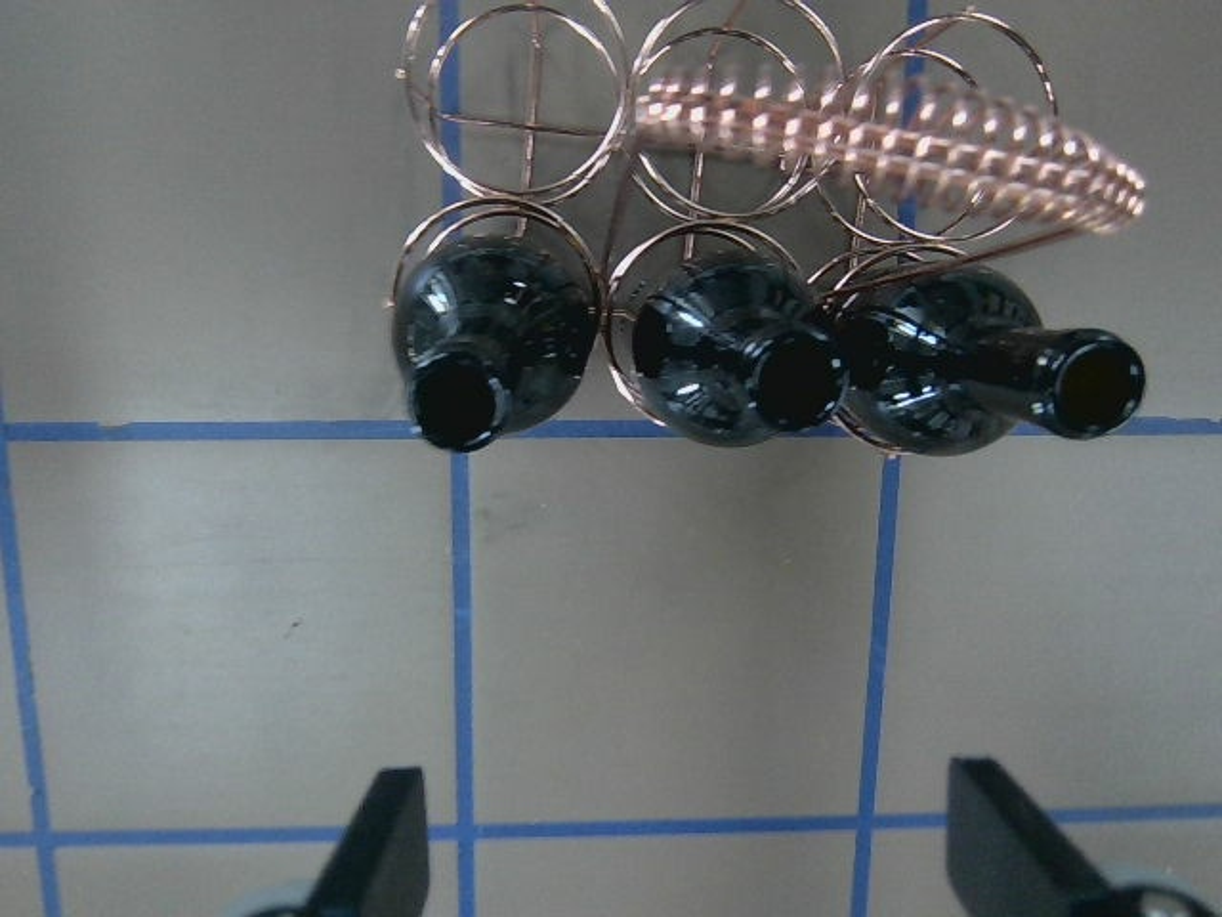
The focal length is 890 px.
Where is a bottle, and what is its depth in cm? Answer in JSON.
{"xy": [957, 362], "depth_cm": 29.4}
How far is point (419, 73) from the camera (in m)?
0.445
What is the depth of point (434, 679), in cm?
50.5
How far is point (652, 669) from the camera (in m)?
0.509
